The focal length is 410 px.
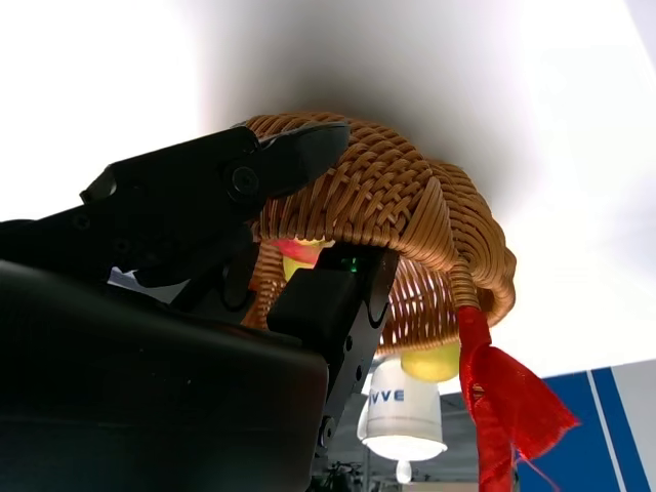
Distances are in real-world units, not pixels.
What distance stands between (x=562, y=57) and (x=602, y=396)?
0.876 metres

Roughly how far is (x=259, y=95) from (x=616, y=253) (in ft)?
0.944

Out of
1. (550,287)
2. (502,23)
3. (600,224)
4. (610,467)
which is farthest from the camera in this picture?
(610,467)

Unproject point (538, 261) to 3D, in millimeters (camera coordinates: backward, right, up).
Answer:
(-329, 170, -11)

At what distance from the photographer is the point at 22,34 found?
21.0 centimetres

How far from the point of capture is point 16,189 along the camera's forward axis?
1.052 ft

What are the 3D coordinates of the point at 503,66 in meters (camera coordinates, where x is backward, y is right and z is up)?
(-0.198, 0.086, 0.091)

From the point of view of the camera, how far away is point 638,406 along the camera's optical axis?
773 mm

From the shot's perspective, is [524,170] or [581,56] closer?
[581,56]

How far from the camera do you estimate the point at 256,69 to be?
214mm

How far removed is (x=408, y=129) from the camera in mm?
237

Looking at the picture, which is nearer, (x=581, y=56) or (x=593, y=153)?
(x=581, y=56)

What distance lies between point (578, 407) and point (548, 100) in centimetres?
87.2

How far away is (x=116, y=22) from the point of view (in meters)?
0.200

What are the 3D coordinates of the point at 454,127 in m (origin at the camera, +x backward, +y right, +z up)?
(-0.233, 0.071, 0.070)

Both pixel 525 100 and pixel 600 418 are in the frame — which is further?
pixel 600 418

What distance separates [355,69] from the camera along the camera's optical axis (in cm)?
20.9

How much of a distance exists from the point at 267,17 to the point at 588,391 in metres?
0.973

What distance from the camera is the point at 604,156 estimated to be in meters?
0.236

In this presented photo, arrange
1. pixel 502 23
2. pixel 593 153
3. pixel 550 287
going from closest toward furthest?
pixel 502 23
pixel 593 153
pixel 550 287

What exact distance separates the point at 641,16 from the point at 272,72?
0.171m

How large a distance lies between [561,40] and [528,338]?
34.4cm

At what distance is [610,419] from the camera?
0.799 meters
